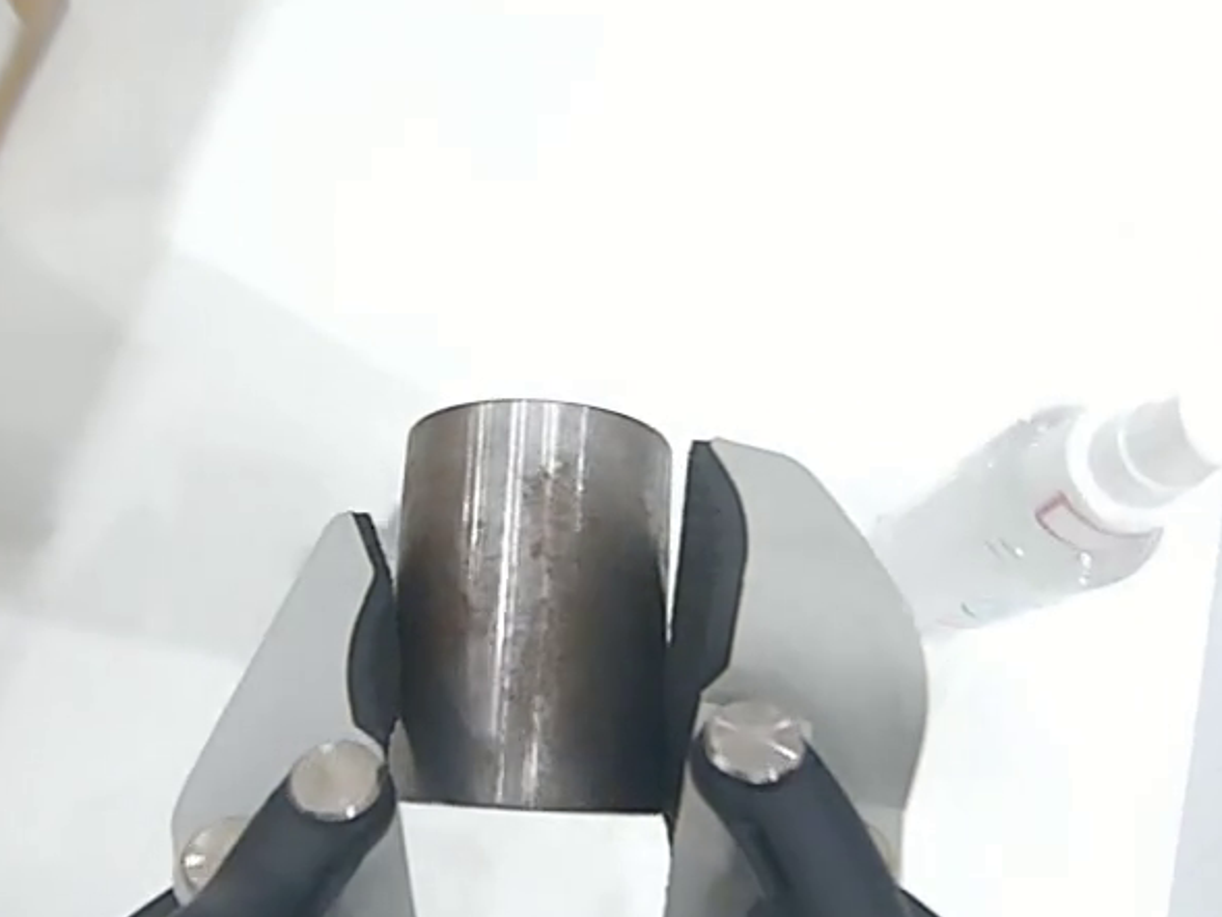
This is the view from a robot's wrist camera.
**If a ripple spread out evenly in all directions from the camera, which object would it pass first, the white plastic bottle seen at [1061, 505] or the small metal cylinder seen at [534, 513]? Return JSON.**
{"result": "the small metal cylinder"}

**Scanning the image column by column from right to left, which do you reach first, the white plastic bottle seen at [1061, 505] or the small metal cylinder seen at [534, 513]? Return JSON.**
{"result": "the white plastic bottle"}

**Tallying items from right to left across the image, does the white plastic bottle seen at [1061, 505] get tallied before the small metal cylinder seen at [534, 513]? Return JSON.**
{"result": "yes"}

